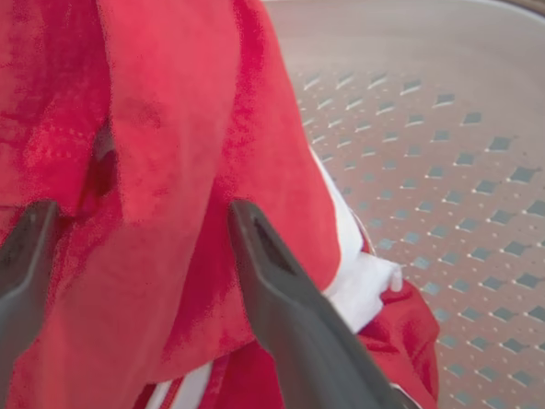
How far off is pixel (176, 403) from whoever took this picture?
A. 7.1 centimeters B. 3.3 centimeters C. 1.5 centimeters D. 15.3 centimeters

D

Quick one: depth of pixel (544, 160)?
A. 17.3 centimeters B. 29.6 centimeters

A

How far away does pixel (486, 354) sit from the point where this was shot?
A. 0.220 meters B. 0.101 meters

A

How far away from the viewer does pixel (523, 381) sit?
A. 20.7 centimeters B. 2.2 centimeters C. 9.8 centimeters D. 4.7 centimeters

A

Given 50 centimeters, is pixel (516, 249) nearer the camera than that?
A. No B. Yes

B

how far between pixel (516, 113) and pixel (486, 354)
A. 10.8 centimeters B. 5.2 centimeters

A

